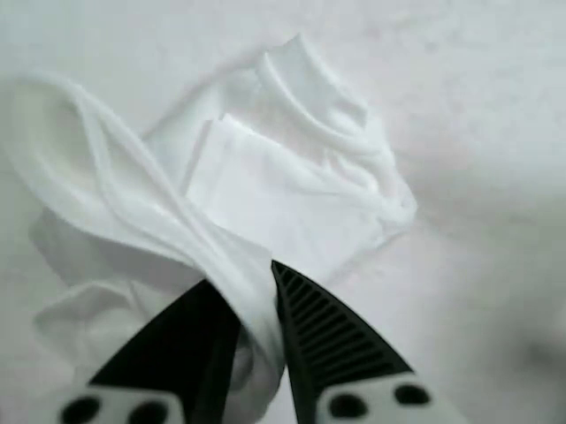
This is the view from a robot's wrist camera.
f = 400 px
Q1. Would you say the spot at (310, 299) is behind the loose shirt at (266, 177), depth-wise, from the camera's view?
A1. nope

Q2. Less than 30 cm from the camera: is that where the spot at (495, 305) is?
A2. yep

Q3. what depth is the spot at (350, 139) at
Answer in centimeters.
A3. Its depth is about 20.8 cm.

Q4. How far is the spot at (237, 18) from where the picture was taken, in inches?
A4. That's 7.8 in.

